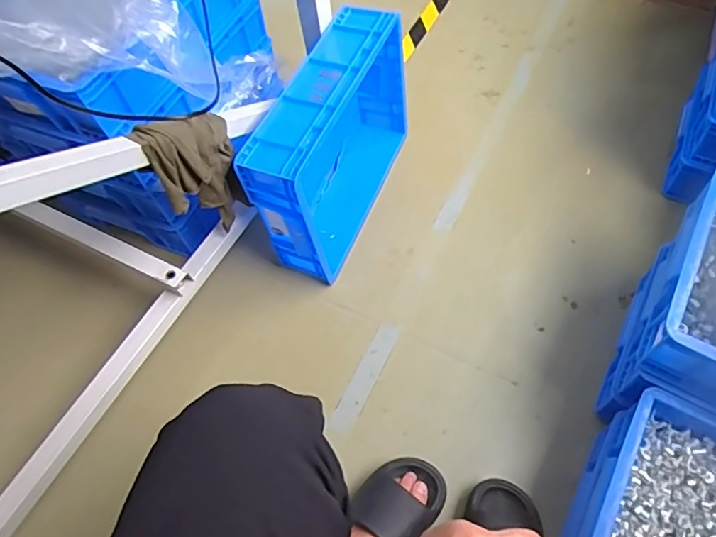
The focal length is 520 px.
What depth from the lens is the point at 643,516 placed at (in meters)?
0.578

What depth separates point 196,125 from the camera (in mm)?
691

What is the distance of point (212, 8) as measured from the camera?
81.9 centimetres

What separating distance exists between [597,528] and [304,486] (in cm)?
36.2

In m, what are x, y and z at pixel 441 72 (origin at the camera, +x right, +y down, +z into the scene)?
(0.199, -0.465, 1.209)

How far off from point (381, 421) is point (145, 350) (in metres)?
0.373

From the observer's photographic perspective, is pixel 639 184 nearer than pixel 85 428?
No

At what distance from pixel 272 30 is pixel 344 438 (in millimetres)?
1367

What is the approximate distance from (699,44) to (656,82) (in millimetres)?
184

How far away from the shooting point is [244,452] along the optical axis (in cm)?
40.7

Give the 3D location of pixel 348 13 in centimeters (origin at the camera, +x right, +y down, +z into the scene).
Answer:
(-1.5, -44.1, 89.6)

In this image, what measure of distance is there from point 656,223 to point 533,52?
1.744 ft

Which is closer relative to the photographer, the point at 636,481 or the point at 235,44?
the point at 636,481

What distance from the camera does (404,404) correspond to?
854mm

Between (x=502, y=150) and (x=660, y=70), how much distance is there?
1.519 ft

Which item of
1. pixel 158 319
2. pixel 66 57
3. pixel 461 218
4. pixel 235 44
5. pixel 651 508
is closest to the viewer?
pixel 651 508

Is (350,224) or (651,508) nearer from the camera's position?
(651,508)

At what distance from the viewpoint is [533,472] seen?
0.791m

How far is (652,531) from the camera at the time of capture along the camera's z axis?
569 mm

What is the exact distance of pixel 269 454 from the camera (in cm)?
40.9

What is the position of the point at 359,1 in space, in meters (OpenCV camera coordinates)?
(0.007, -0.679, 1.310)

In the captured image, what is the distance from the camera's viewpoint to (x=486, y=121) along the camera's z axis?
113.2 cm

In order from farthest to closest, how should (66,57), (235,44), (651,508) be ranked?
(235,44), (66,57), (651,508)
